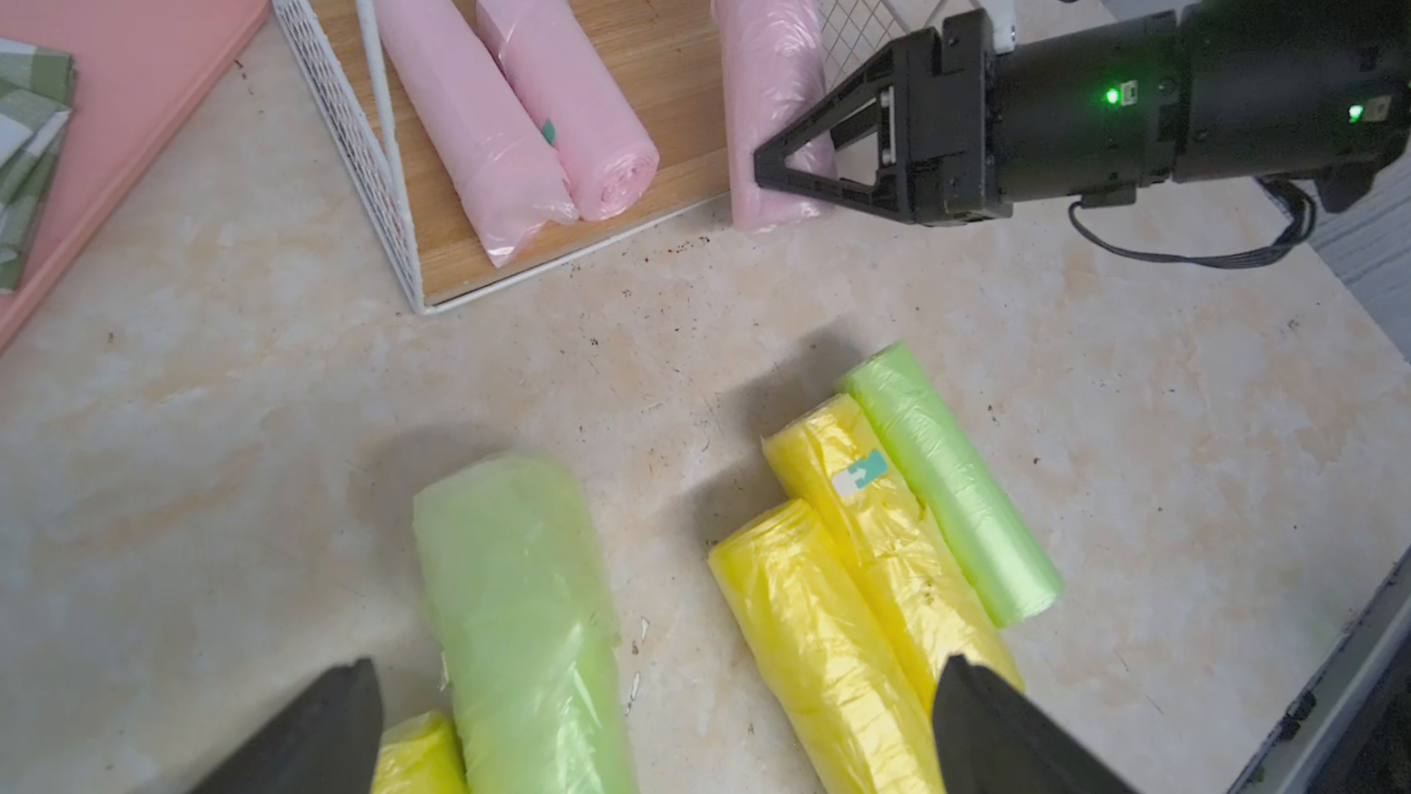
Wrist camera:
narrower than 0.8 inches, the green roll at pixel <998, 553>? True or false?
false
